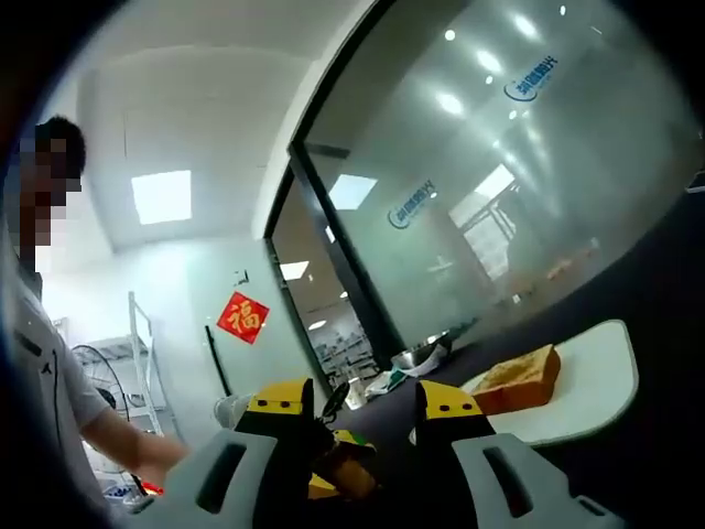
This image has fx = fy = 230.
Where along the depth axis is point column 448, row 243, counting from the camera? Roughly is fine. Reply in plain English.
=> Approximately 75 cm.
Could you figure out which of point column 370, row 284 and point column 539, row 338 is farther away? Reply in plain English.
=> That's point column 370, row 284.
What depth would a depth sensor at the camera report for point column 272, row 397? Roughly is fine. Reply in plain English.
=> 8 cm from the camera.
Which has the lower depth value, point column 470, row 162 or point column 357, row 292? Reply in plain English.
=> Point column 470, row 162 is closest.
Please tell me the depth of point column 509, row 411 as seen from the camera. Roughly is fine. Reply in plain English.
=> Point column 509, row 411 sits about 19 cm away.
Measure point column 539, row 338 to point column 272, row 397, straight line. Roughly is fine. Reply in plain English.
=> Roughly 46 cm in a straight line.
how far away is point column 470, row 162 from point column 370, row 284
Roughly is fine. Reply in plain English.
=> About 69 cm apart.
